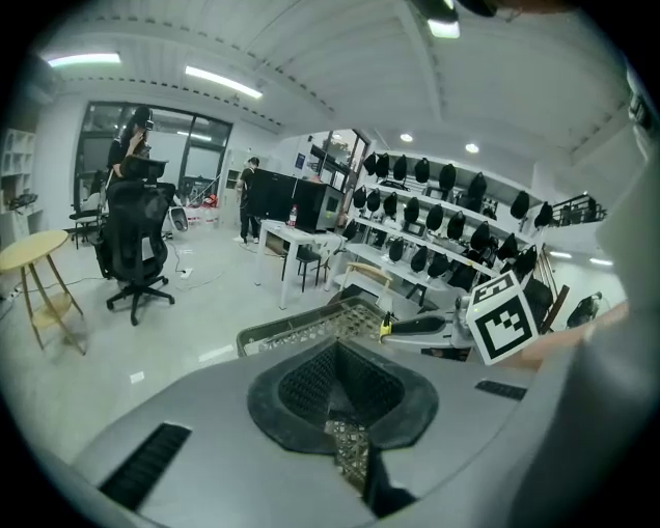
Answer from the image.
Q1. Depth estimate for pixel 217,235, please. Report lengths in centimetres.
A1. about 268 cm

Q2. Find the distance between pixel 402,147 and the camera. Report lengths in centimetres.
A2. about 541 cm

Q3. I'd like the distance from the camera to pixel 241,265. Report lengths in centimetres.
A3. about 201 cm

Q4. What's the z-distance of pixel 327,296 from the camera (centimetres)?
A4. about 191 cm

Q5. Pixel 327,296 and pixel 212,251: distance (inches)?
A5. about 74 in

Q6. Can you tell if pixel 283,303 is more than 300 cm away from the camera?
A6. no

